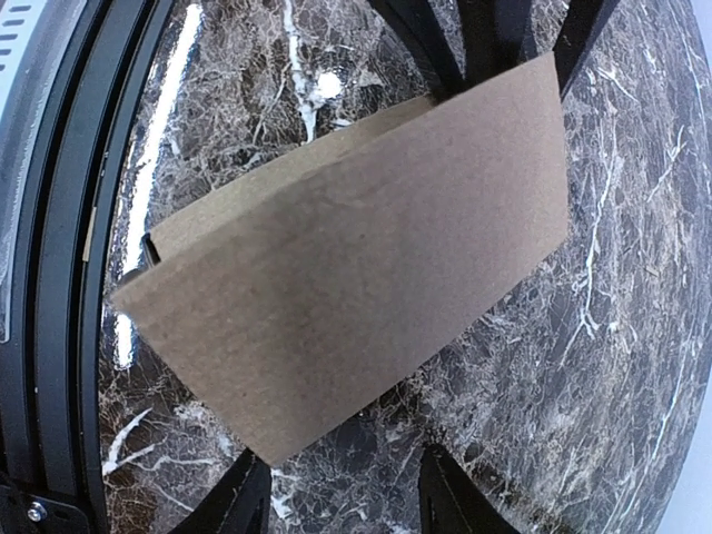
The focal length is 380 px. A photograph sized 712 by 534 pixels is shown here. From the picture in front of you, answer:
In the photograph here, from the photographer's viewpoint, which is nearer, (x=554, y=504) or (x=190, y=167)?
(x=190, y=167)

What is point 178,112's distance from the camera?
179 mm

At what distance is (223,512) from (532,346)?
24.4cm

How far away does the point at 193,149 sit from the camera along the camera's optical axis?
182 millimetres

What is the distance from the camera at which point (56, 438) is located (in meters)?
0.162

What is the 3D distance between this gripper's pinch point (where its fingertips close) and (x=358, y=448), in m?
0.132

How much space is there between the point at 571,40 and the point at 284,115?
0.150 meters

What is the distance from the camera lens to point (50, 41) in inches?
5.91

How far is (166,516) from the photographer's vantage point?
180mm

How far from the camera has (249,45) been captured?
7.38 inches

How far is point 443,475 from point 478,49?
0.318ft

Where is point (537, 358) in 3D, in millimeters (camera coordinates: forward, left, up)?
(249, -140, -66)

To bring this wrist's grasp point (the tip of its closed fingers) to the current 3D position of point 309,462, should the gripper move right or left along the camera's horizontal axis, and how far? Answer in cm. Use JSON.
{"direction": "left", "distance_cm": 2.1}

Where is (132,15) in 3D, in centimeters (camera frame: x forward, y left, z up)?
(16.6, 12.5, 14.9)

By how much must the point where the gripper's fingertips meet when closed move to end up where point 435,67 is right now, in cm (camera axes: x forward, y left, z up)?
(0.2, -2.5, 10.8)

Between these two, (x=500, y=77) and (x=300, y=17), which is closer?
(x=500, y=77)

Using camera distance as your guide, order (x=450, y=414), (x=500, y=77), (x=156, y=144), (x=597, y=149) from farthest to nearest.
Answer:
1. (x=597, y=149)
2. (x=450, y=414)
3. (x=156, y=144)
4. (x=500, y=77)

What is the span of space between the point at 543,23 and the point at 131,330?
377 mm

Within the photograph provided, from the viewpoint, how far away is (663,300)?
0.995ft

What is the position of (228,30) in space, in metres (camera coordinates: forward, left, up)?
(0.183, 0.067, 0.136)

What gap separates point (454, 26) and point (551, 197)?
197 mm

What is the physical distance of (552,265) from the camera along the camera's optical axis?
0.250m

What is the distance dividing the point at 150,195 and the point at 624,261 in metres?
0.365

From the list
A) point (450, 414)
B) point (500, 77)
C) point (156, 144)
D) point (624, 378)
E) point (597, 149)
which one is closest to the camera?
point (500, 77)

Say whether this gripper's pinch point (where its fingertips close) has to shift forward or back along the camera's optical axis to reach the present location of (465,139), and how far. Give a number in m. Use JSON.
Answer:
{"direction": "back", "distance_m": 0.019}

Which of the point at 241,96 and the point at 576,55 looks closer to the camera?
the point at 576,55

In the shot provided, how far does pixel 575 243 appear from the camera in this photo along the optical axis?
258mm
